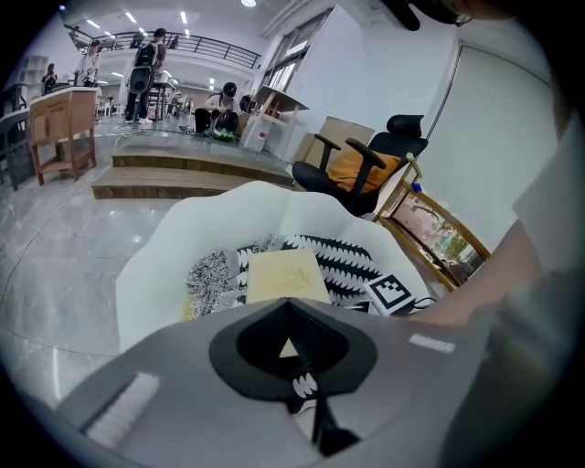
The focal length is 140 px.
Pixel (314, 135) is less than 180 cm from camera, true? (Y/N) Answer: Y
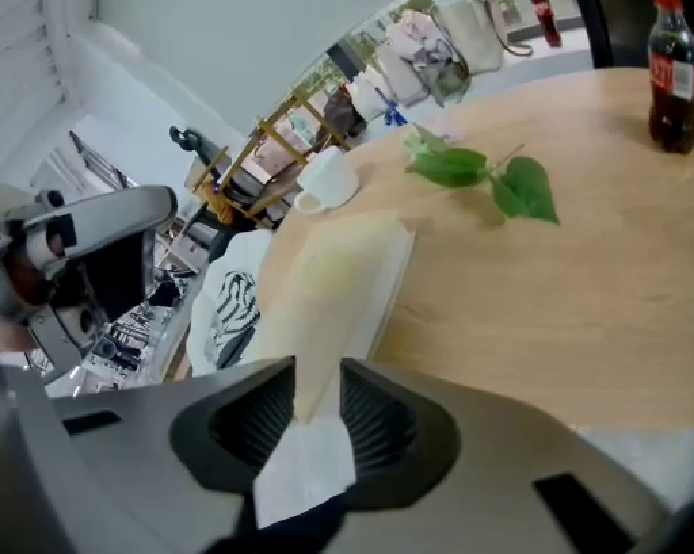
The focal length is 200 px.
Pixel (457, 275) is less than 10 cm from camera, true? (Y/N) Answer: N
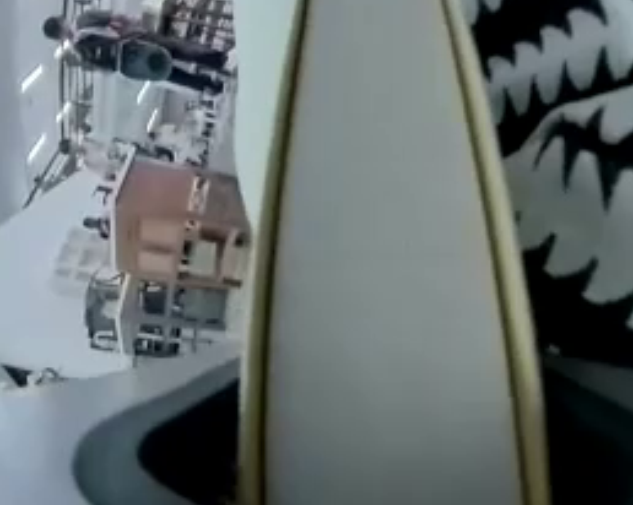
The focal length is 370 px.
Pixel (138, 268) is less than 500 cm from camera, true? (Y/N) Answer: Y
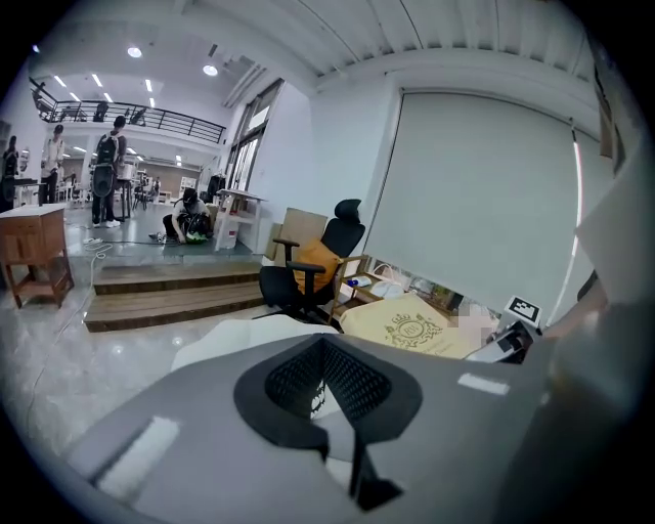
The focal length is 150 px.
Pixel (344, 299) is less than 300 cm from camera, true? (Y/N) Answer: Y
